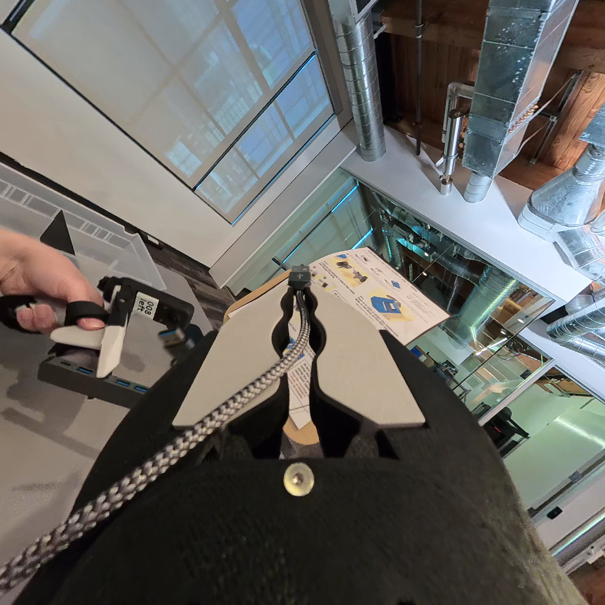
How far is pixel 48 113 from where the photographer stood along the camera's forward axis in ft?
6.323

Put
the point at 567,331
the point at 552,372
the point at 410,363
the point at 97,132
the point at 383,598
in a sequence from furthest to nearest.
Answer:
1. the point at 552,372
2. the point at 567,331
3. the point at 97,132
4. the point at 410,363
5. the point at 383,598

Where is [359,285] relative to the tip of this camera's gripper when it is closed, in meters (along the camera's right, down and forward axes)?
(0.131, -0.032, 0.435)

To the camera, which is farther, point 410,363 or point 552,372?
point 552,372

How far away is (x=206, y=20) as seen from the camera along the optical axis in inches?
84.35

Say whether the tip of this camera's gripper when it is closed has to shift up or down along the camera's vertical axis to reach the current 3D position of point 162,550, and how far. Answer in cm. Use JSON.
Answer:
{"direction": "down", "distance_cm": 4.7}

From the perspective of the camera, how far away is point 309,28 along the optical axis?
2558mm

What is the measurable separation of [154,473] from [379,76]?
13.265 feet

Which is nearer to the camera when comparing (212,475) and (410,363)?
(212,475)

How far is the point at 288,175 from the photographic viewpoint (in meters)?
3.516

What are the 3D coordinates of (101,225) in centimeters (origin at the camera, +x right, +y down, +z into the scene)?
(-44.6, -17.0, 56.3)

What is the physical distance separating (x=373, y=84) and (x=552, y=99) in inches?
59.05

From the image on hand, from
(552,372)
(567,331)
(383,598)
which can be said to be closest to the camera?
(383,598)

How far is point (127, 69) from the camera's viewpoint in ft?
6.725

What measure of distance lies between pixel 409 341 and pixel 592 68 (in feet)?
7.934

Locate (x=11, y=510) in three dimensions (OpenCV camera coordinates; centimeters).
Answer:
(-26.4, 18.9, 23.1)

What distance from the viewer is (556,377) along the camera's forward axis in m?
4.535

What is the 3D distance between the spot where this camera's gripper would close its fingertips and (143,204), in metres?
3.248

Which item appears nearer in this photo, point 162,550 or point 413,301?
point 162,550

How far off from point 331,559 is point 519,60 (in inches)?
92.35

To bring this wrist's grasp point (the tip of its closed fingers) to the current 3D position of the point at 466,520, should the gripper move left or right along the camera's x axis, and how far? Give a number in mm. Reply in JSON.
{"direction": "right", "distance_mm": 30}

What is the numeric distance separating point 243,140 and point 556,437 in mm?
5555

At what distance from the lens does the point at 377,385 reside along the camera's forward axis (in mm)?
74

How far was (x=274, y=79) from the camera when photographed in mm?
2729

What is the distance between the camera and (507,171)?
2.639 m

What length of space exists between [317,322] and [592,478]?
4383 mm

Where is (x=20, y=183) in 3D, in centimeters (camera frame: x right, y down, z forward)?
(-49.5, -20.9, 44.5)
